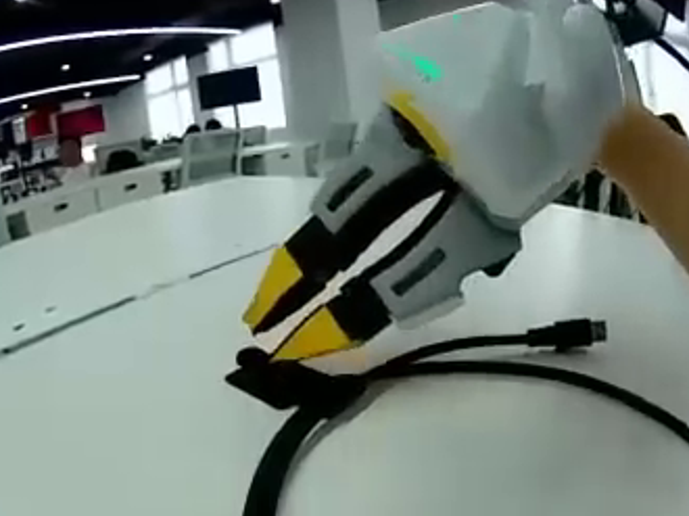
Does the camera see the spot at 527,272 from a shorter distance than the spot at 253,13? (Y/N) Y
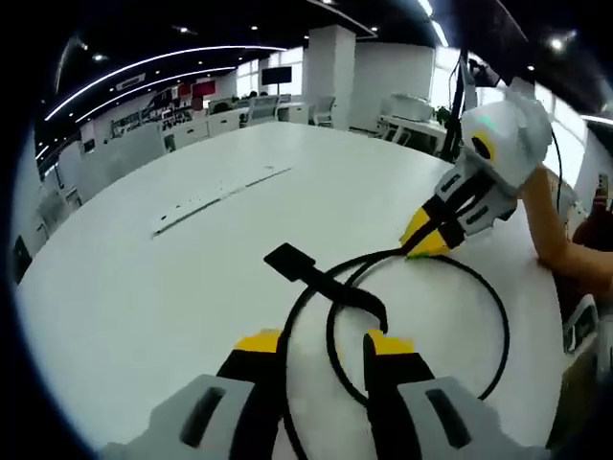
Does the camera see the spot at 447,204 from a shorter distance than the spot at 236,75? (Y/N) Y
